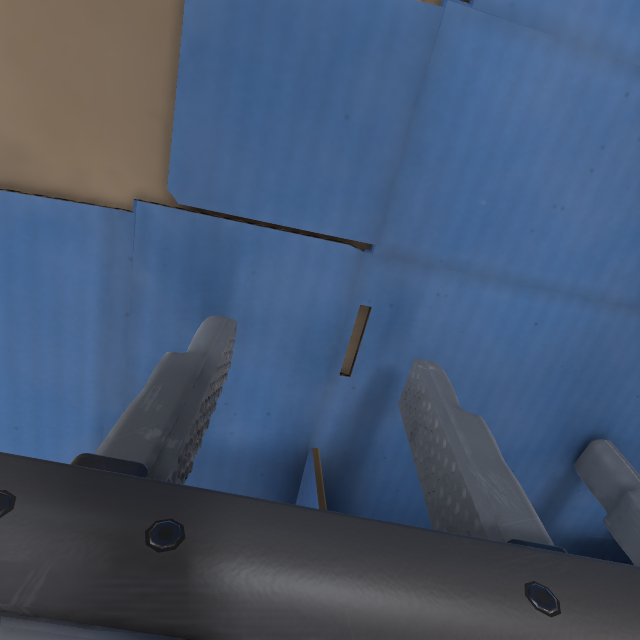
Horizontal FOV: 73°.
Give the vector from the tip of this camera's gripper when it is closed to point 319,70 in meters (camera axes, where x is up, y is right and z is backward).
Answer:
(0.090, -0.001, 0.021)

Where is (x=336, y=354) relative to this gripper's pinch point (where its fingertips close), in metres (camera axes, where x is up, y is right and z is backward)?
(0.001, 0.006, -0.022)

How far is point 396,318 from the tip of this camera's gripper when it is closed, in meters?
0.038

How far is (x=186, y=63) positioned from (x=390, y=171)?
2.74 inches

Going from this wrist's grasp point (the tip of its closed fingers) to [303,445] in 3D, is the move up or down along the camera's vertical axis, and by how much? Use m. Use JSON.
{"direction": "down", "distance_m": 0.040}

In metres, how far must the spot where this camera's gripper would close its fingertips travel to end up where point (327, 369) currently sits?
0.025

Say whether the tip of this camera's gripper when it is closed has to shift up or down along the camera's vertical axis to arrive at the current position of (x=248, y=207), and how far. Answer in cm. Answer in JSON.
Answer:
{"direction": "up", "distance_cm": 5.3}

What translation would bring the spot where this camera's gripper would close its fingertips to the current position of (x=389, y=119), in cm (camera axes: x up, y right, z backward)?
(7.9, 2.2, 1.3)

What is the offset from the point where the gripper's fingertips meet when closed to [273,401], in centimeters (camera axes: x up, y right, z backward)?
(-1.8, -2.0, -2.7)

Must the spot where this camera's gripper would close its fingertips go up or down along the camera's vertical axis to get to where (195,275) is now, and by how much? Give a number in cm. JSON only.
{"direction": "up", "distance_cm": 3.1}

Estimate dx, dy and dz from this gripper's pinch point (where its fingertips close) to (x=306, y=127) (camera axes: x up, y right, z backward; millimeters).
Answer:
(76, -5, 15)

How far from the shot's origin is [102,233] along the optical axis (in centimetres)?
14.4

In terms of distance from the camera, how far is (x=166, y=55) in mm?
127

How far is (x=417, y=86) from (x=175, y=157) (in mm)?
79

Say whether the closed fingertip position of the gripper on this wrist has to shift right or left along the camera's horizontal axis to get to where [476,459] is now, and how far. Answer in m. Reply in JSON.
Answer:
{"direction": "right", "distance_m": 0.037}

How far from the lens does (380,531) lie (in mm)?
62

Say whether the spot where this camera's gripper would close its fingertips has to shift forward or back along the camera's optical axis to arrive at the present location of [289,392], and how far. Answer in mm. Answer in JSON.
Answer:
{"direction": "forward", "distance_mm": 26}

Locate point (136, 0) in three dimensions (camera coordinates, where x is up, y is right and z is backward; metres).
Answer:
(0.089, -0.051, -0.121)

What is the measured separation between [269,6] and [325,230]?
66 mm

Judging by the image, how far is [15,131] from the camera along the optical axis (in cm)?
13.1
